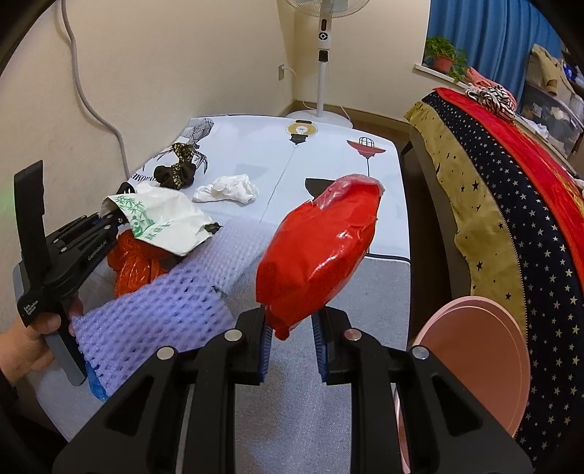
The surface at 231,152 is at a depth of 38.3 centimeters.
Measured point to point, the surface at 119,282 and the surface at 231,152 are 29.7 centimeters apart.
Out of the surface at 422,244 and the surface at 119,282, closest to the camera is the surface at 119,282.
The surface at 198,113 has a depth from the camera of 49.2 centimeters.
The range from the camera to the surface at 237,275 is 21.6 centimeters.
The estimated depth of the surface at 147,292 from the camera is 15.9 centimeters.
